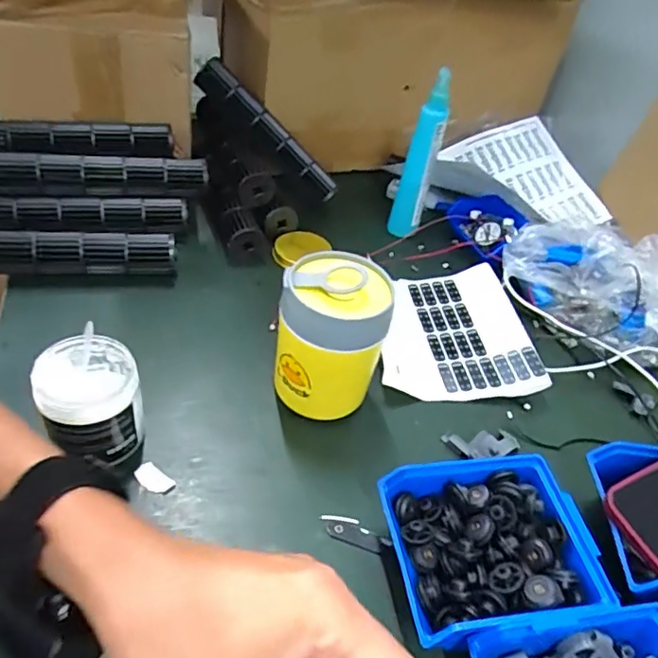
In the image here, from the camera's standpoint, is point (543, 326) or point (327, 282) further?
point (543, 326)

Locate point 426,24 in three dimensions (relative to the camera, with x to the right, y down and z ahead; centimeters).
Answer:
(12.8, -39.9, 73.9)

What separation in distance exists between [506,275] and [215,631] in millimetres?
576

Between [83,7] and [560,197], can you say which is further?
[560,197]

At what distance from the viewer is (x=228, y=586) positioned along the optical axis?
0.22 m

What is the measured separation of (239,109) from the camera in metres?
0.75

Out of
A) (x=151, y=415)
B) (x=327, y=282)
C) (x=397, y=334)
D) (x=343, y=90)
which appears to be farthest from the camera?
(x=343, y=90)

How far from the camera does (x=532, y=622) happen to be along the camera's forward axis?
13.48 inches

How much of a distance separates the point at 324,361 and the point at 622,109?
848 millimetres

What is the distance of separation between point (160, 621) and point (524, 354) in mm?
471

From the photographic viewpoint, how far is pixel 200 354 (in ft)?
1.89

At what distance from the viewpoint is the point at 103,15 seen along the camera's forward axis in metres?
0.61

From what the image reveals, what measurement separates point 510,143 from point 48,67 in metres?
0.67

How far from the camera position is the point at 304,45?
2.375 feet

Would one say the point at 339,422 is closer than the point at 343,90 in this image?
Yes

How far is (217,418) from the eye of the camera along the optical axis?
507mm

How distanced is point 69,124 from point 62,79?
6.9 centimetres

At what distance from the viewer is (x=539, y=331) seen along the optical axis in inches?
26.30

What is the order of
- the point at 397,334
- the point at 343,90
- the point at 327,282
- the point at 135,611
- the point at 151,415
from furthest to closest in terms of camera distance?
1. the point at 343,90
2. the point at 397,334
3. the point at 151,415
4. the point at 327,282
5. the point at 135,611

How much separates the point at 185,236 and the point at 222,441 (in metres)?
0.31

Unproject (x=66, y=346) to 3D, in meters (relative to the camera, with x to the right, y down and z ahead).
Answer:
(-0.204, 0.013, 0.435)

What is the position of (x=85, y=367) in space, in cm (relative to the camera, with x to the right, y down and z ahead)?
(-20.1, 3.2, 46.2)

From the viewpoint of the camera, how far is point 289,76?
782mm
